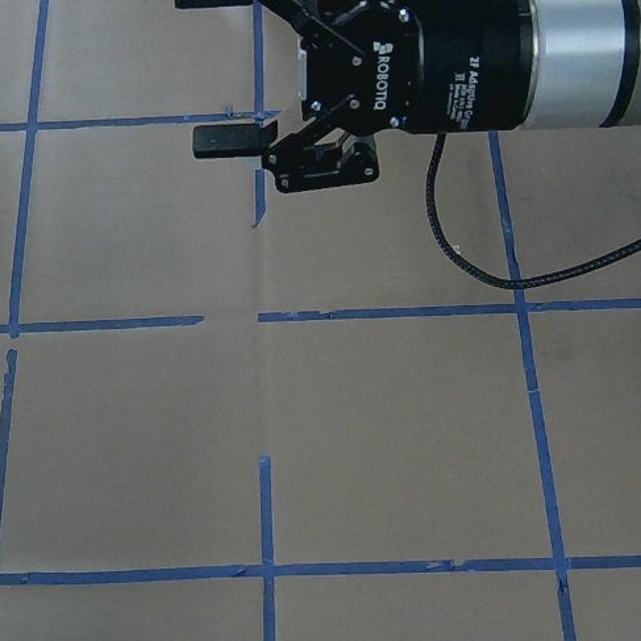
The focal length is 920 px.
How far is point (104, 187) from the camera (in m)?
0.955
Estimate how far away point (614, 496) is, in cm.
79.8
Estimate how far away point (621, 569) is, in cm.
76.9
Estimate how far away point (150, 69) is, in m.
1.017
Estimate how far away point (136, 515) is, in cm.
81.0
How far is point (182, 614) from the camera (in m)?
0.776
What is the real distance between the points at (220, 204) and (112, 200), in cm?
11.2
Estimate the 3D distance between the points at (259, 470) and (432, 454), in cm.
15.5
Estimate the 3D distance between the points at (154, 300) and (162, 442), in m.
0.147
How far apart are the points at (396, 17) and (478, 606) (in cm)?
51.0
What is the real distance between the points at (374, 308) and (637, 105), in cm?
44.2
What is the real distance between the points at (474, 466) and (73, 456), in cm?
36.1
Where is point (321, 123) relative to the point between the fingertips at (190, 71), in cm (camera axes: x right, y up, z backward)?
7.0, -2.7, -0.4
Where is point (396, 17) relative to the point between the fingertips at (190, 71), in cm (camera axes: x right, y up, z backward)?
10.3, 1.6, 3.8
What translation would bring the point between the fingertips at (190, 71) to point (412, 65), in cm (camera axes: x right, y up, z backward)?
11.1, -0.8, 4.1
